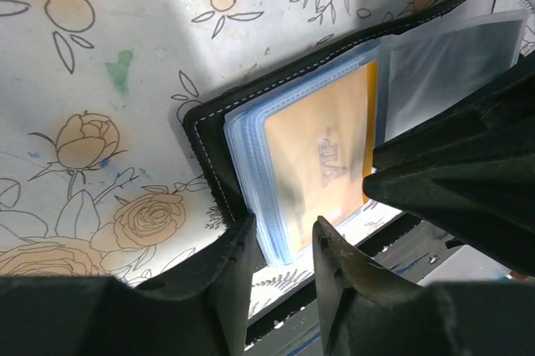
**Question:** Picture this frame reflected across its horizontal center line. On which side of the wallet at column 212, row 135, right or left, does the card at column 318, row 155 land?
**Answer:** Right.

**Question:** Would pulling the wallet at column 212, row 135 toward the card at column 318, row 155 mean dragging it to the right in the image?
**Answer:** Yes.

